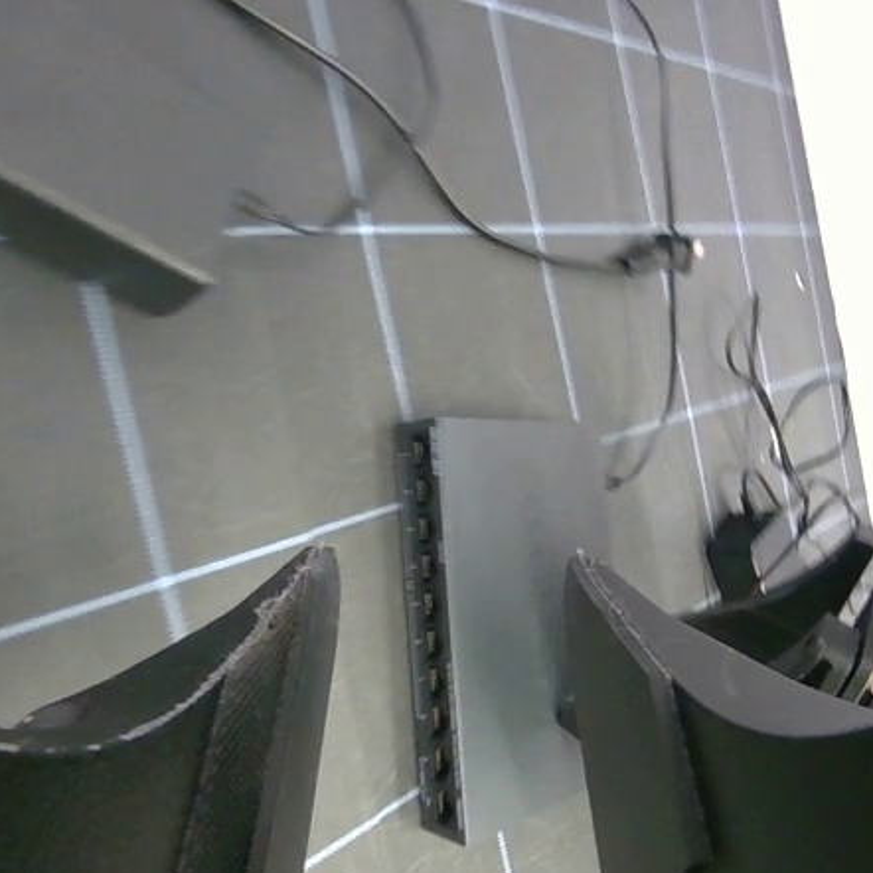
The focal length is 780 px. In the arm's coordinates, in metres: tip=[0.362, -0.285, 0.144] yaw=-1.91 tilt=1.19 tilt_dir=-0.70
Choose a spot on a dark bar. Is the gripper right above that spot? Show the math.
Dark bar: at (22, 198)
Going straight down, the gripper lands at: (181, 589)
Error right in the image ≈ -0.061 m
Error up in the image ≈ 0.095 m
Image right, in the arm's axes = (cos(yaw), sin(yaw)) = (cos(-1.91), sin(-1.91)) = (-0.333, -0.943)
Image up, in the arm's axes = (-sin(yaw), cos(yaw)) = (0.943, -0.333)
Move = error right · image right + error up · image up = -0.061 · (-0.333, -0.943) + 0.095 · (0.943, -0.333) = (0.110, 0.026) m
Goal = tip + move = (0.362, -0.285) + (0.110, 0.026) = (0.472, -0.259) m
Length of the move = √(0.110² + 0.026²) = 0.113 m
Lined up (within 0.02 m)? 0.113 ≥ 0.02, so no
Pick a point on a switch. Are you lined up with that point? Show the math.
Switch: at (506, 595)
Going straight down, the gripper lands at: (181, 589)
Error right in the image ≈ 0.120 m
Error up in the image ≈ 0.000 m
Image right, in the arm's axes = (cos(yaw), sin(yaw)) = (cos(-1.91), sin(-1.91)) = (-0.333, -0.943)
Image up, in the arm's axes = (-sin(yaw), cos(yaw)) = (0.943, -0.333)
Move = error right · image right + error up · image up = 0.120 · (-0.333, -0.943) + 0.000 · (0.943, -0.333) = (-0.040, -0.113) m
Goal = tip + move = (0.362, -0.285) + (-0.040, -0.113) = (0.322, -0.398) m
Length of the move = √((-0.040)² + (-0.113)²) = 0.120 m
Lined up (within 0.02 m)? 0.120 ≥ 0.02, so no
